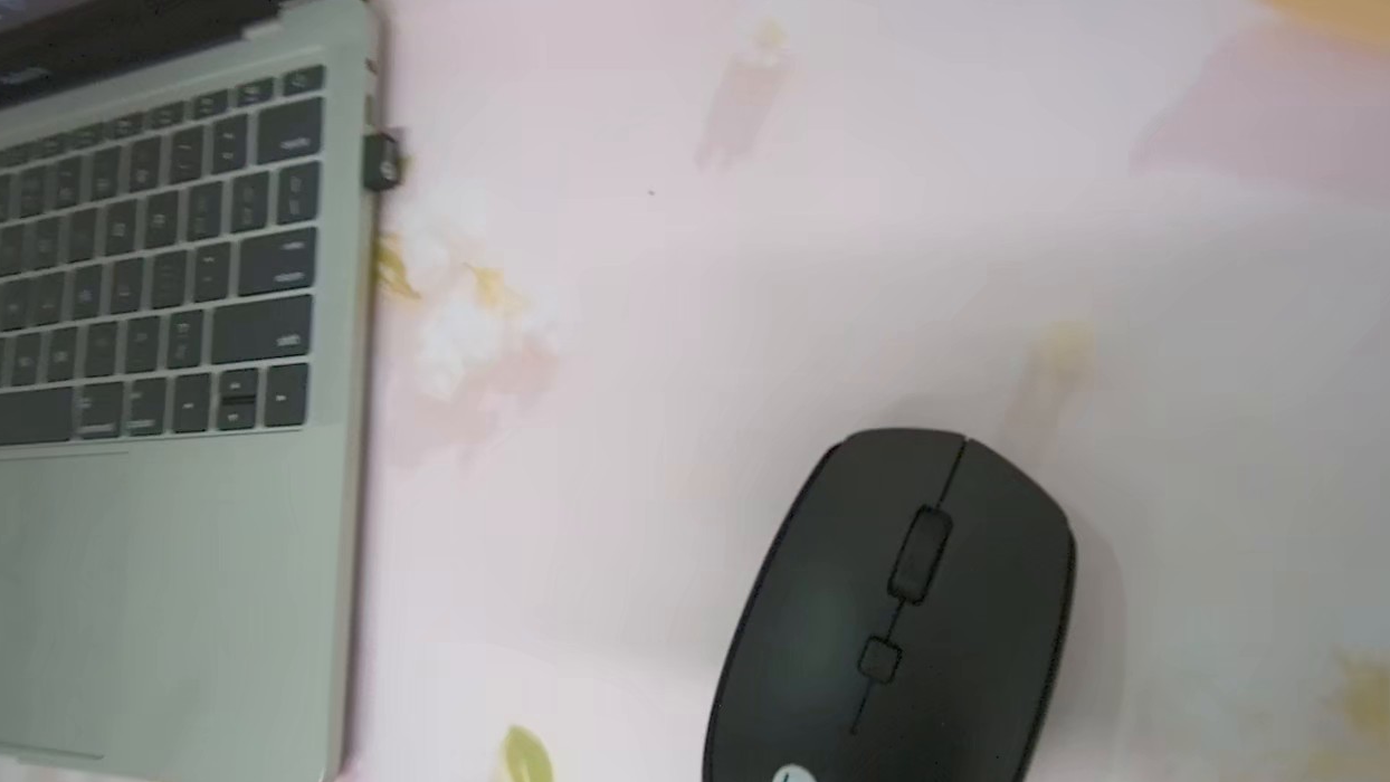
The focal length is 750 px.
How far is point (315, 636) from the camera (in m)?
0.202
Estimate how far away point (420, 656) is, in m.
0.200
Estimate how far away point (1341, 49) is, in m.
0.147
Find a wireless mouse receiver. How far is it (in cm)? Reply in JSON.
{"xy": [384, 160], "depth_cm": 21.3}
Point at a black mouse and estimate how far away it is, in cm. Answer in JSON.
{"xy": [885, 702], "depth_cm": 13.3}
